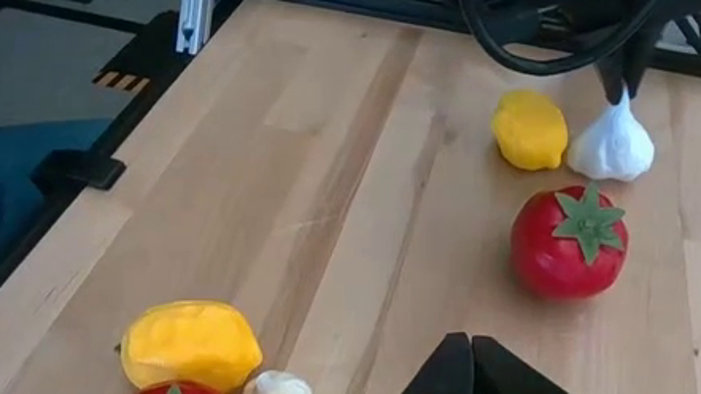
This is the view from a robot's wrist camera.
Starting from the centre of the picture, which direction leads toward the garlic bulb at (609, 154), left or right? right
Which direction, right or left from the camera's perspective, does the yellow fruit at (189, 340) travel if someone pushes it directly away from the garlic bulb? left
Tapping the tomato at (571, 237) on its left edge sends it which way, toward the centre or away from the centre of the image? away from the centre
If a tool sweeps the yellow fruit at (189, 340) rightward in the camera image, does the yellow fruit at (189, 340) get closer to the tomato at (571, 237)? yes
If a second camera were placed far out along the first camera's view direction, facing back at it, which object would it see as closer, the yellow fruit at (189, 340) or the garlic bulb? the garlic bulb
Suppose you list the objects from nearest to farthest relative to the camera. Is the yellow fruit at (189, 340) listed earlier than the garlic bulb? yes
